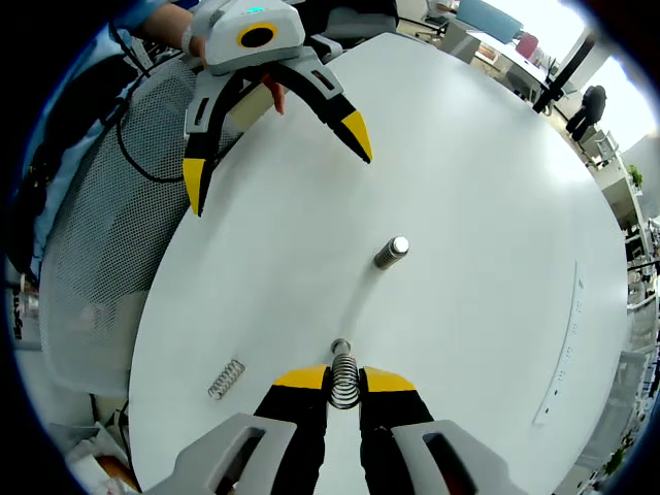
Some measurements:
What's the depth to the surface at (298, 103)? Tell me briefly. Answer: The surface at (298, 103) sits about 24.9 cm away.
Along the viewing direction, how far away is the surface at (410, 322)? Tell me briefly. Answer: About 19.8 cm from the camera.
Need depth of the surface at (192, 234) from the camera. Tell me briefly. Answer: Roughly 20.6 cm from the viewpoint.
